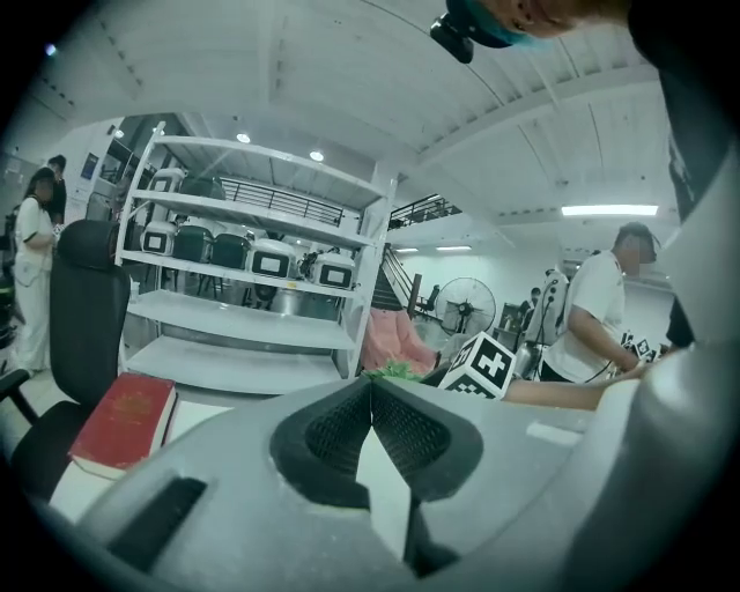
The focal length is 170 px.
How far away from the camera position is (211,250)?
101.2 centimetres

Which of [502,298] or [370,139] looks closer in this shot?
[370,139]

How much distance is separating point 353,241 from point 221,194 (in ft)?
3.676

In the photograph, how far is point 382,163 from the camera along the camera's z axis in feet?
6.020

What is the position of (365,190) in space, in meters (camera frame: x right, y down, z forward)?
(-0.036, -0.834, 1.298)

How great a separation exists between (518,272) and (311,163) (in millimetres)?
4655

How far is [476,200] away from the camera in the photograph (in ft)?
8.331

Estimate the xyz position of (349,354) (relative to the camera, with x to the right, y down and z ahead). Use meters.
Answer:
(-0.185, 0.556, 1.507)

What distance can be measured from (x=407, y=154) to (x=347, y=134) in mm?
791

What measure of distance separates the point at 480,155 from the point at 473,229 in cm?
269.4

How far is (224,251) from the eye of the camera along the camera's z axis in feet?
3.478

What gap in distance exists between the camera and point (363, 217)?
181.5 centimetres

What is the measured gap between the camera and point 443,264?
17.650 feet

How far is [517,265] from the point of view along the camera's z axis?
3466 millimetres

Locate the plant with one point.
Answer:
(397,370)

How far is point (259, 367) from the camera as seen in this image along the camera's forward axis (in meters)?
1.397

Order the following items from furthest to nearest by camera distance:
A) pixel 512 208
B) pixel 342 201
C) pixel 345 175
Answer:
pixel 512 208 > pixel 342 201 > pixel 345 175

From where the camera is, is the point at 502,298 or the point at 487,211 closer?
the point at 487,211
